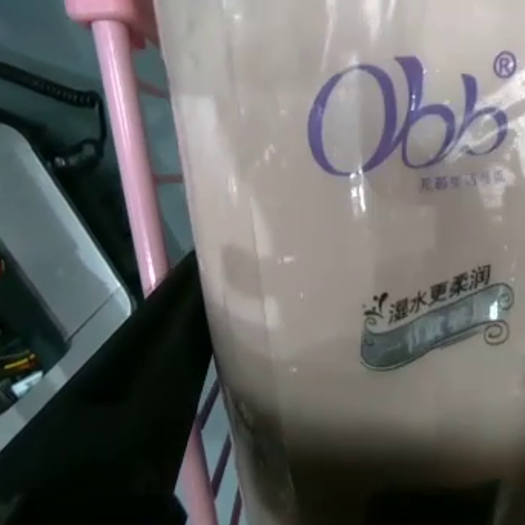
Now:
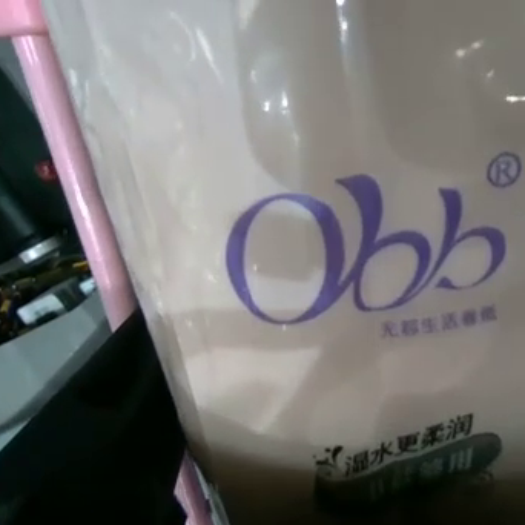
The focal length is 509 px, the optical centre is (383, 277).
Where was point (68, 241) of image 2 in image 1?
[2, 342]
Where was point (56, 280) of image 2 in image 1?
out of view
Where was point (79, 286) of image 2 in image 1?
[11, 388]
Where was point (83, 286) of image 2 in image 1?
[16, 388]
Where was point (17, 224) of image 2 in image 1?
out of view
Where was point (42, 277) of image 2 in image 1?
out of view
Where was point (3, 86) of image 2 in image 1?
out of view
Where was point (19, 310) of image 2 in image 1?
out of view
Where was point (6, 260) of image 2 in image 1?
out of view
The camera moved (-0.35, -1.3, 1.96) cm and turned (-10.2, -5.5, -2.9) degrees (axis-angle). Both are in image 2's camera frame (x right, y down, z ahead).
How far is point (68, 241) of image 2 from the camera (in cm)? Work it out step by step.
Match in image 1: (2, 342)
Lens distortion: small
Corrected for the turn = (2, 342) rotated by (10.2, 5.5, 2.9) degrees = (74, 233)
Shift in y = 233 - 241 = -8 px, too small to triangulate
Depth by eye: about 67.7 cm
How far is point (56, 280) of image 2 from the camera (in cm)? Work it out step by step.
Match in image 1: out of view, so can't triangulate
Depth by eye: about 73.8 cm
